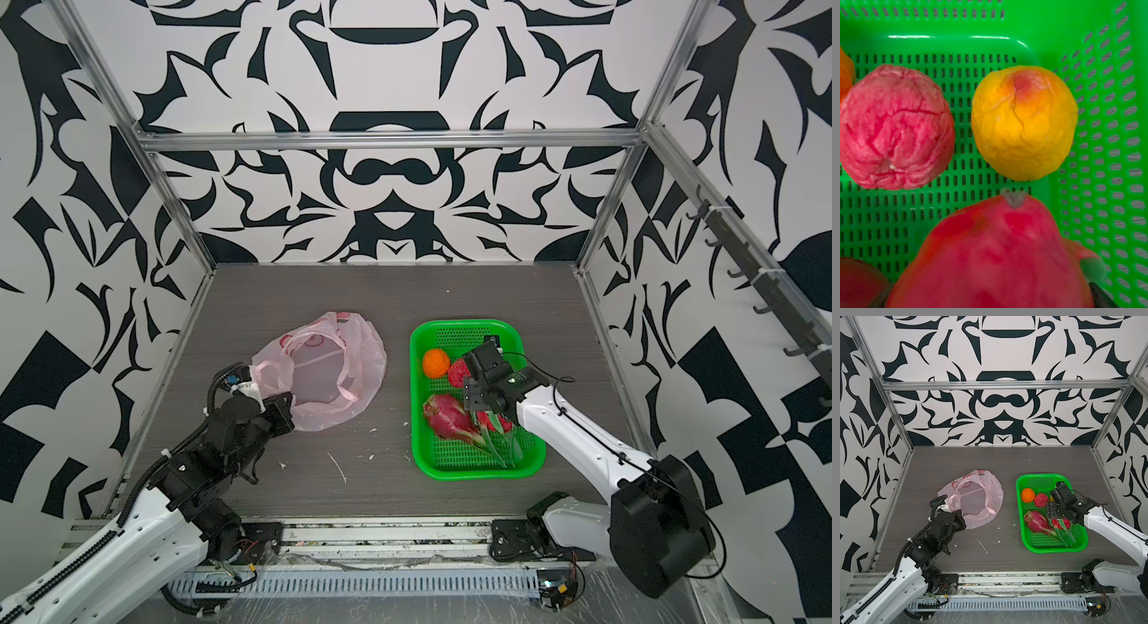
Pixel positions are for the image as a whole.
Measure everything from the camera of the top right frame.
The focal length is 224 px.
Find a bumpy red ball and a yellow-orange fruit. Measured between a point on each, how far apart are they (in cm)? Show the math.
Bumpy red ball: at (894, 127), depth ≈ 11.1 cm
Yellow-orange fruit: at (1025, 122), depth ≈ 11.5 cm
Offset across the image ≈ 6.5 cm
Depth offset = 11.5 − 11.1 = 0.4 cm
Distance = √(offset across the image² + depth offset²) = √(6.5² + 0.4²) = 6.5 cm
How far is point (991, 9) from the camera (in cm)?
16.6
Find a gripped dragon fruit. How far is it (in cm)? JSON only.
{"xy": [990, 276], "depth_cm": 6.2}
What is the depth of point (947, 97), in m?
0.181
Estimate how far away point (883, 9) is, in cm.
16.1
